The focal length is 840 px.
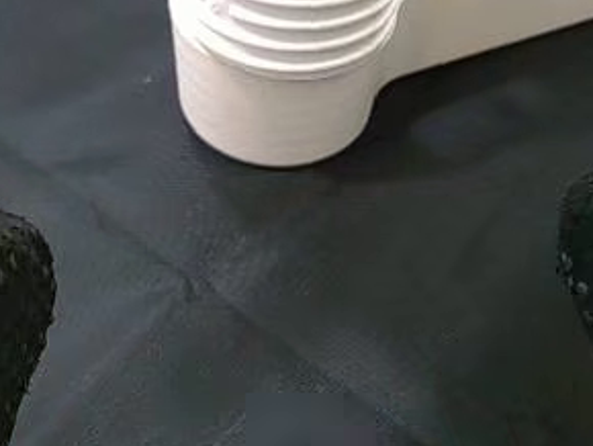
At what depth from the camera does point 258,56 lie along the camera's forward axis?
0.184 metres

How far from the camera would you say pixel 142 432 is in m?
0.165

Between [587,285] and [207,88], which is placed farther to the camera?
[207,88]

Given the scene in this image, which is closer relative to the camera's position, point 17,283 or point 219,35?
point 17,283

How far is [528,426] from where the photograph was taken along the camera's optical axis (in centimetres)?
17.3

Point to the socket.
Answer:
(291, 50)

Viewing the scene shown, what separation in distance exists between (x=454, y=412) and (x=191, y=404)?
53 mm

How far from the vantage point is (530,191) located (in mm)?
210

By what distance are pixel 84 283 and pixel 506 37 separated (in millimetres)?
132

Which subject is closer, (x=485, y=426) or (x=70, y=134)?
(x=485, y=426)

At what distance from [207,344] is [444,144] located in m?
0.083

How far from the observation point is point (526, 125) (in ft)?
0.734

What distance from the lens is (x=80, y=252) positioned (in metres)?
0.188

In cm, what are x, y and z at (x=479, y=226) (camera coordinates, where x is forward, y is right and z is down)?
(20.1, 4.3, 0.1)

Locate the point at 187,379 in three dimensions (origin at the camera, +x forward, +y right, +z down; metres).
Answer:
(0.173, -0.022, 0.032)

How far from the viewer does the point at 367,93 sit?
8.15 inches

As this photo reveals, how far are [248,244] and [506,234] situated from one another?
0.201ft

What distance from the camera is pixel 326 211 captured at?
0.201 m
